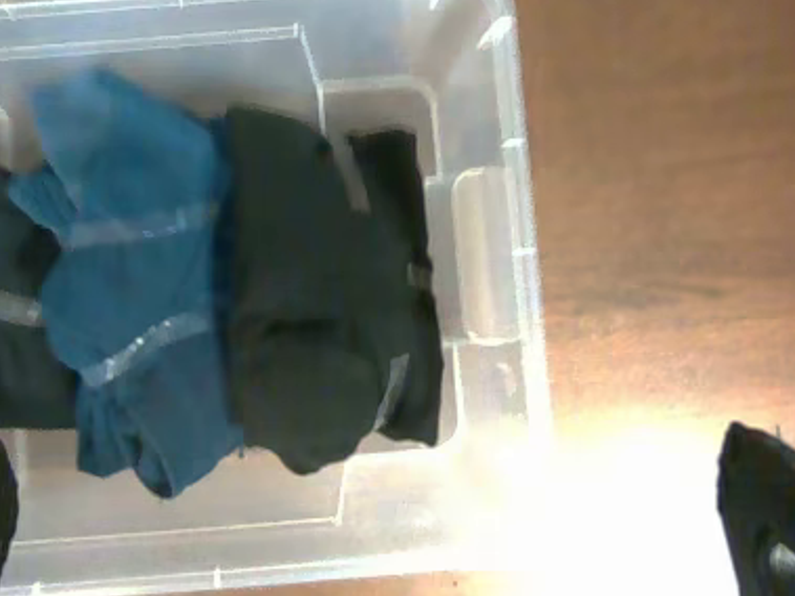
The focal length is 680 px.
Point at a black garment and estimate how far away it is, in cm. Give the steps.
Position in the image: (332, 328)
Edges: (333, 155), (336, 459)
Apparent size = √((336 - 333)² + (459 - 155)²) = 304 px
Real size ≈ 16.2 cm
Distance = focal length · real size / apparent size = 680 · 16.2 / 304 = 36.2 cm
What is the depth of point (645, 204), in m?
0.452
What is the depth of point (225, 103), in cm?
45.5
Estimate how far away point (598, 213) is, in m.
0.451
